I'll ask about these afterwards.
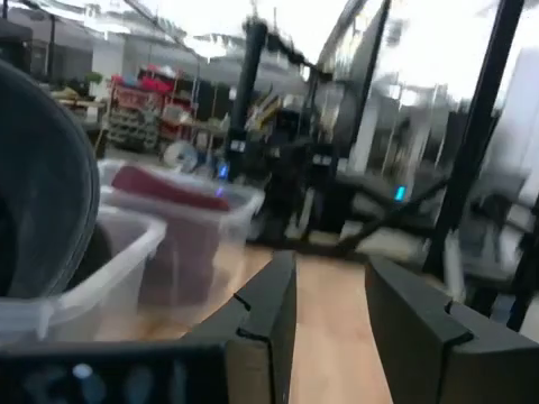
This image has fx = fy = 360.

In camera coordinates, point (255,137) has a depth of 63 centimetres.
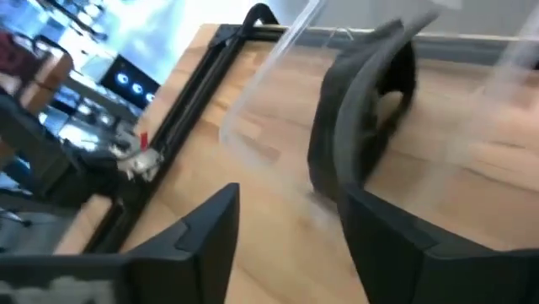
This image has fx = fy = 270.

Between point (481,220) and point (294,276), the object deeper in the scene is point (294,276).
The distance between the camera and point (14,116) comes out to 38 centimetres.
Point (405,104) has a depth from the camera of 34 centimetres.
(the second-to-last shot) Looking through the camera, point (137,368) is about 4 centimetres away.
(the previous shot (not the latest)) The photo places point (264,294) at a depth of 8 centimetres.
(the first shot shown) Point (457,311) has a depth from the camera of 7 centimetres.
